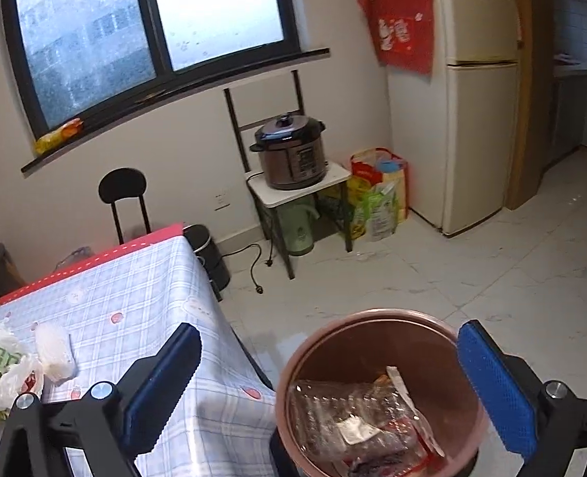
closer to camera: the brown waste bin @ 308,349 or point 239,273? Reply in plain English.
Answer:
Of point 239,273 and the brown waste bin @ 308,349, the one nearer the lens is the brown waste bin @ 308,349.
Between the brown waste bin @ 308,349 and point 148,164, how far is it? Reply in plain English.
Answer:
Point 148,164 and the brown waste bin @ 308,349 sit about 1.28 m from each other.
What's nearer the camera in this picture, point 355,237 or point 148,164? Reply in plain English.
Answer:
Depth-wise, of point 355,237 and point 148,164, the nearer is point 148,164.
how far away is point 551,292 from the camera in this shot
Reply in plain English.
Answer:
The z-distance from the camera to point 551,292 is 1.06 m.
